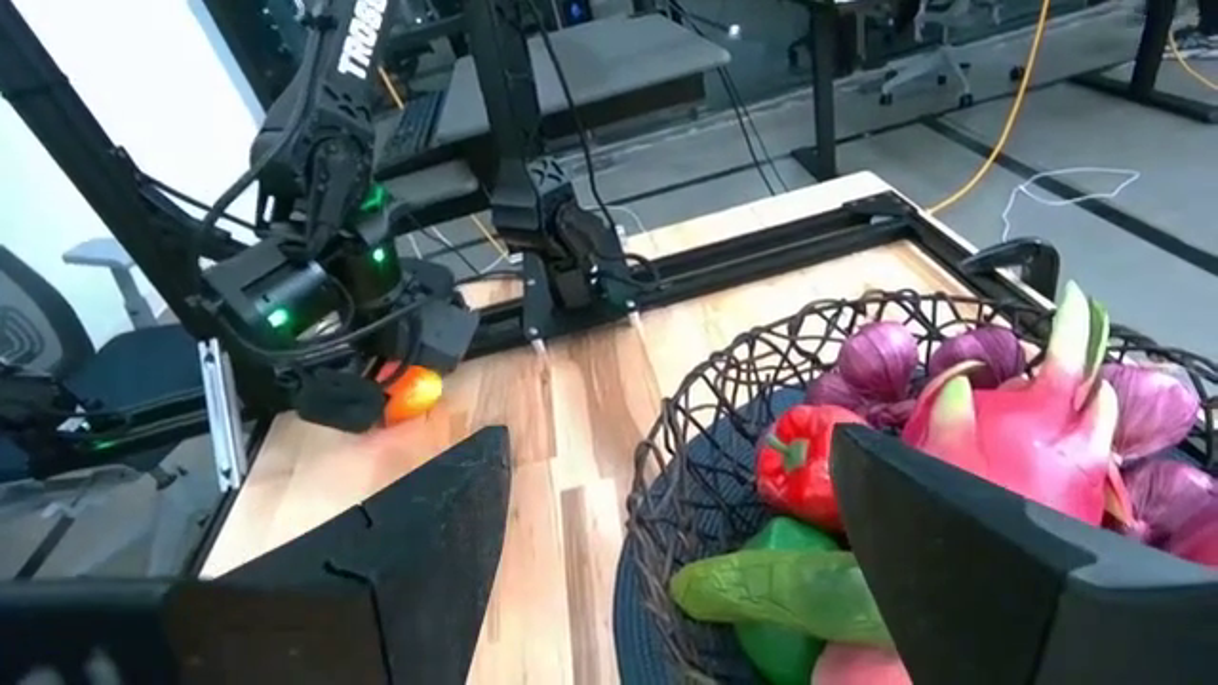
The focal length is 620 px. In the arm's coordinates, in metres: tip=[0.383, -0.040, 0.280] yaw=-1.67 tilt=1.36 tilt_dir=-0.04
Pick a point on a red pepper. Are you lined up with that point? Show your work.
Red pepper: at (792, 455)
Where the gripper would land if lowered straight down: below the image
Error right in the image ≈ 0.044 m
Error up in the image ≈ 0.172 m
Image right, in the arm's axes = (cos(yaw), sin(yaw)) = (cos(-1.67), sin(-1.67)) = (-0.099, -0.995)
Image up, in the arm's axes = (-sin(yaw), cos(yaw)) = (0.995, -0.099)
Move = error right × image right + error up × image up = 0.044 × (-0.099, -0.995) + 0.172 × (0.995, -0.099) = (0.167, -0.061) m
Target = tip + move = (0.383, -0.040) + (0.167, -0.061) = (0.550, -0.101) m
Distance to move = √(0.167² + (-0.061)²) = 0.178 m
Lined up (within 0.02 m)? 0.178 ≥ 0.02, so no
